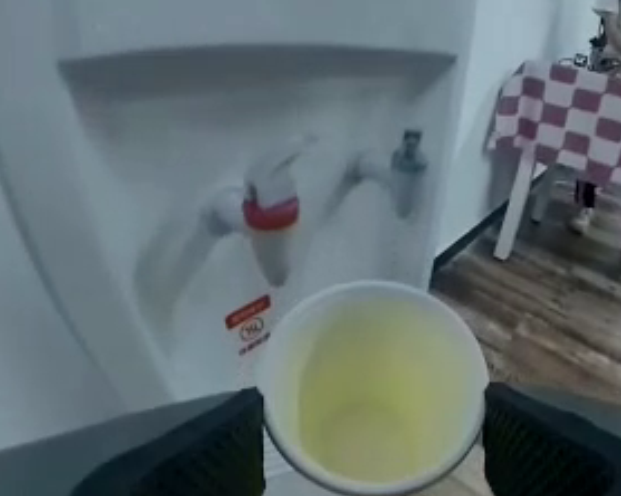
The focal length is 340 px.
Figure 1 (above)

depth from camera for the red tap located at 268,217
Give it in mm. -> approx. 141 millimetres
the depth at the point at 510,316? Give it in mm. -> approx. 929 millimetres
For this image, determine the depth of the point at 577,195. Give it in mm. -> approx. 1363 millimetres
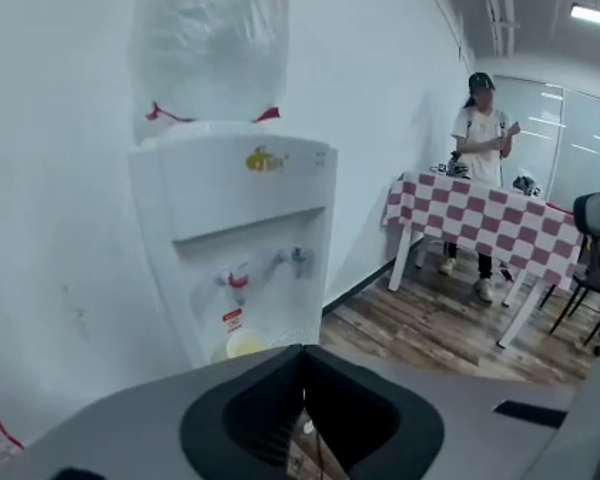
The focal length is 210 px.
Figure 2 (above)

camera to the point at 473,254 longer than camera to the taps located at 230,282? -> yes
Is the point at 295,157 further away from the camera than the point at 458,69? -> no
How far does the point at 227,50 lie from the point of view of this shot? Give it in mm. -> approx. 218 millimetres
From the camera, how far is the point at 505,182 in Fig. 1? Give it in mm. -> approx. 1257 millimetres
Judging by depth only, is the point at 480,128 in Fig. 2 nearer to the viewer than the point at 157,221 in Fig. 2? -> no
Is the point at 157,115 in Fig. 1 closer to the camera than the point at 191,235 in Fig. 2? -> yes
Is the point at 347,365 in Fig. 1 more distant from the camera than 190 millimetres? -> no
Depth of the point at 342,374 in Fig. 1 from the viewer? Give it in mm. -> approx. 103 millimetres
